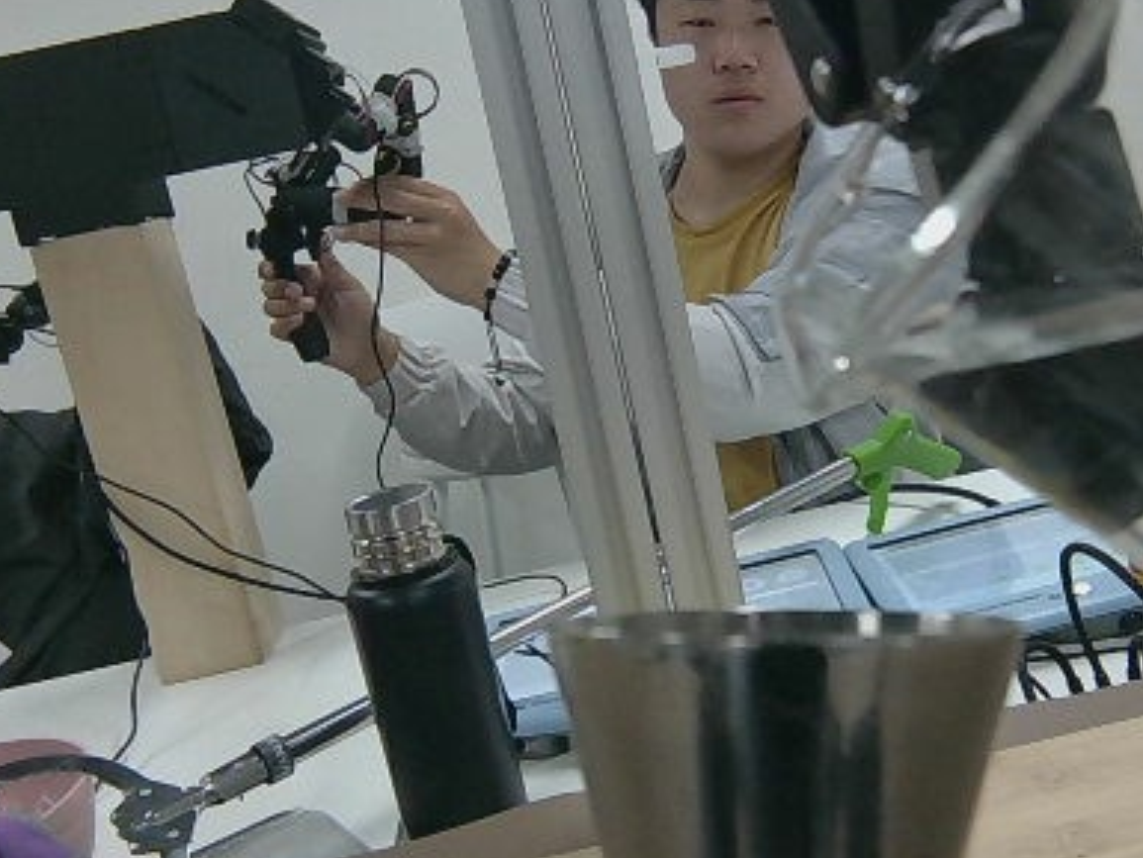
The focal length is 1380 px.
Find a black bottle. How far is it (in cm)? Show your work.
Pixel: (414, 601)
Edges: (366, 672), (487, 641)
Apparent span = √((487 − 366)² + (672 − 641)²) = 125 px
Real span ≈ 6.6 cm
Distance = focal length × real span ÷ apparent span = 1380 × 6.6 ÷ 125 = 72.9 cm
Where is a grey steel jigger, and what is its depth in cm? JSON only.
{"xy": [782, 764], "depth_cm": 10.7}
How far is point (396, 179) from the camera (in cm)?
115.1
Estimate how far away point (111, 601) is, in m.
1.483
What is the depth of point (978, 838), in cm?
50.1
